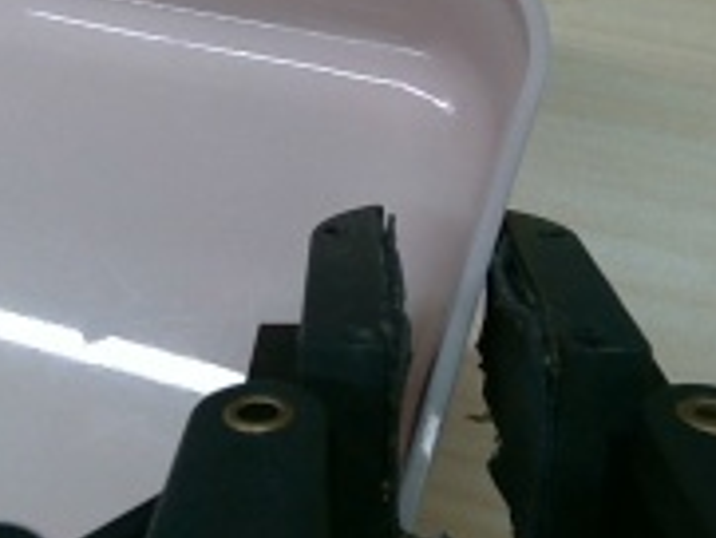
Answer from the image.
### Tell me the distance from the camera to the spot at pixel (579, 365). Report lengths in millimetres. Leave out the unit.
75

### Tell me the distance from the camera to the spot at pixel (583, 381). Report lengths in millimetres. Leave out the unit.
75

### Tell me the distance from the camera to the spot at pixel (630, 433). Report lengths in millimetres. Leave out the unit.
74

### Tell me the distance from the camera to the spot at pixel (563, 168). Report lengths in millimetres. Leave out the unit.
209

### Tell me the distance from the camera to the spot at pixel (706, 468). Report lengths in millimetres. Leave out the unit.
65

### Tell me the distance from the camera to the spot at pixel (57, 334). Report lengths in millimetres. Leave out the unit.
164

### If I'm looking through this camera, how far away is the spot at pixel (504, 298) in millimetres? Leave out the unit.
89

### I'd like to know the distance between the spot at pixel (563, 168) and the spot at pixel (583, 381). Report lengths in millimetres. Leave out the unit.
142

